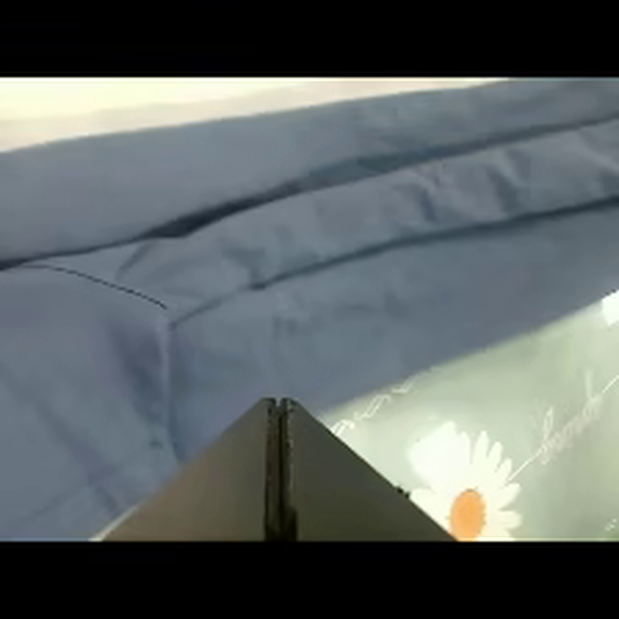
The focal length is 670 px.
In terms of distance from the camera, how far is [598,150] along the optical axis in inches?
21.43

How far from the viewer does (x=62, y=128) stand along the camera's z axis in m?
0.303

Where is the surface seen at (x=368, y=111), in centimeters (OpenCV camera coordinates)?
(4.9, -12.8, 40.8)

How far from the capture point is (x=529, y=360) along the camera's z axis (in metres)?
0.510

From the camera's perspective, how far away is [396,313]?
0.425m

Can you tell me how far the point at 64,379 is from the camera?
11.86 inches

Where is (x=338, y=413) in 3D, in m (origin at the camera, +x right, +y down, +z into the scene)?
(0.030, 0.056, 0.398)

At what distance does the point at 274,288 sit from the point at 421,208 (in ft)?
0.421

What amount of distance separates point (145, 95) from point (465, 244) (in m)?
0.245

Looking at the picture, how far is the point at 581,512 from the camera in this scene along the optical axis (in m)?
0.547

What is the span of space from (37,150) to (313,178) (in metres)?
0.155

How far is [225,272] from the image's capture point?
13.79 inches

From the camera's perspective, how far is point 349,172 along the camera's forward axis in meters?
0.401

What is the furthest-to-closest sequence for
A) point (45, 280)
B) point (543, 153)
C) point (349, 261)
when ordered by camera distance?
1. point (543, 153)
2. point (349, 261)
3. point (45, 280)

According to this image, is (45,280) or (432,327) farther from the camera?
(432,327)

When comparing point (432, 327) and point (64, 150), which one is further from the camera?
point (432, 327)

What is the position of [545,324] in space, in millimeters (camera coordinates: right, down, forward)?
(201, 3, 520)

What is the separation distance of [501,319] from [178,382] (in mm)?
263

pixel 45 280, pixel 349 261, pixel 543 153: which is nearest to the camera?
pixel 45 280

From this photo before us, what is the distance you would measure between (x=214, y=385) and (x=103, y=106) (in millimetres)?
148

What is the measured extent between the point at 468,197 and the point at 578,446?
0.783 ft

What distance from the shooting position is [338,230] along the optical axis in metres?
0.395

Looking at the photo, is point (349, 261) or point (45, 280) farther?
point (349, 261)
